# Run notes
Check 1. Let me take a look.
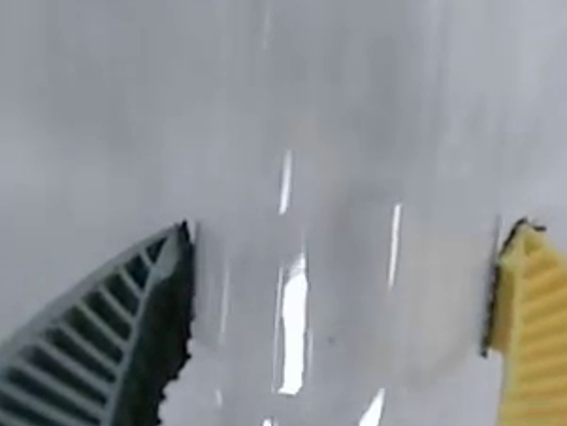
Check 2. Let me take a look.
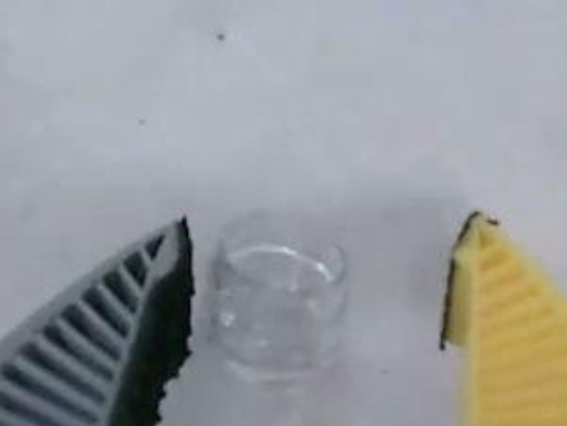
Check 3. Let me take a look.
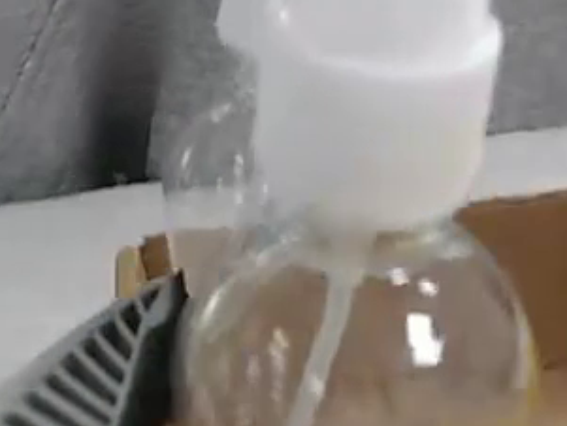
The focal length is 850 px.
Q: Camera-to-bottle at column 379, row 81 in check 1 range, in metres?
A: About 0.134 m
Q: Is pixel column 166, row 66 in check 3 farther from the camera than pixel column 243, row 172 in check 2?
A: Yes
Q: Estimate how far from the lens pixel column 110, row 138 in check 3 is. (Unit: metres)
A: About 0.386 m
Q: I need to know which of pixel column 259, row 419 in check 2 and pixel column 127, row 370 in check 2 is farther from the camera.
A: Pixel column 259, row 419 in check 2
